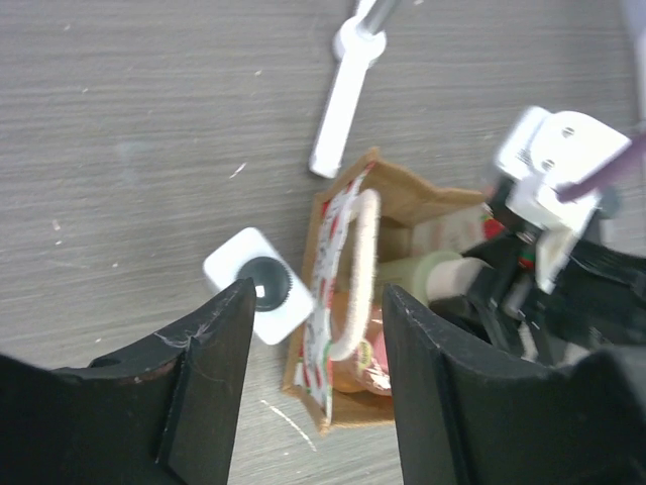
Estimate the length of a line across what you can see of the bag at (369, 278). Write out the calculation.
Actual span ~ 21.0 cm
Endpoints: (306, 406), (419, 177)
Span in pixels = sqrt((419 - 306)**2 + (406 - 177)**2) = 255 px
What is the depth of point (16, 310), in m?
0.361
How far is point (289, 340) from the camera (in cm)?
42.4
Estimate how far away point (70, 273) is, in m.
0.378
